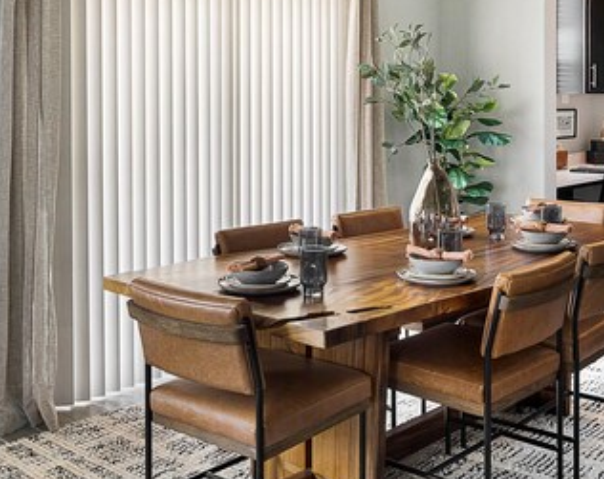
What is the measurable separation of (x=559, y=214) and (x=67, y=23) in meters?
2.30

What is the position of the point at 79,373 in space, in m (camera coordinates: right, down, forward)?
(-1.02, 0.61, 4.32)

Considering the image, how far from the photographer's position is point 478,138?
6.19 meters

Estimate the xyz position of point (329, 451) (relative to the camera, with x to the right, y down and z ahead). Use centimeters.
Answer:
(9, 70, 314)

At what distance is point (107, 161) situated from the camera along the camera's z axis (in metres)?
4.31

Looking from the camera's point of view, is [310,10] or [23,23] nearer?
[23,23]

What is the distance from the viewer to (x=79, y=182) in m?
4.20

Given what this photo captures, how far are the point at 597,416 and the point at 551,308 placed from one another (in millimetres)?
1257

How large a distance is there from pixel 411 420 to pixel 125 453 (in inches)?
44.3

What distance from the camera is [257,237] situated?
372 cm

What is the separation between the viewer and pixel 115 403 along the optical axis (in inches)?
171

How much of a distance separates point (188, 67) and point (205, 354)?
7.74 ft

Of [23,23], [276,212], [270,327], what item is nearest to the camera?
[270,327]

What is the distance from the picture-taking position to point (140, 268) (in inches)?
177

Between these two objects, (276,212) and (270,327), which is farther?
(276,212)

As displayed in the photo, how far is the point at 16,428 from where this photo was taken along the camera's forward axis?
397 centimetres

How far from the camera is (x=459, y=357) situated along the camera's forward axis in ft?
10.3

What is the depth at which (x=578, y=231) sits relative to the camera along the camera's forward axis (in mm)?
4076

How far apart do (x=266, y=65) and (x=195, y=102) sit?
0.59 m

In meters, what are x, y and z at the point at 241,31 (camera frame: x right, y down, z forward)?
(-0.32, -1.11, 4.87)

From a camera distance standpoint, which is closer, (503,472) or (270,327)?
(270,327)

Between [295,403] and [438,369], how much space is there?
1.94ft

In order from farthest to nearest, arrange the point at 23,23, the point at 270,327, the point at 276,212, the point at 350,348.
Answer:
the point at 276,212, the point at 23,23, the point at 350,348, the point at 270,327
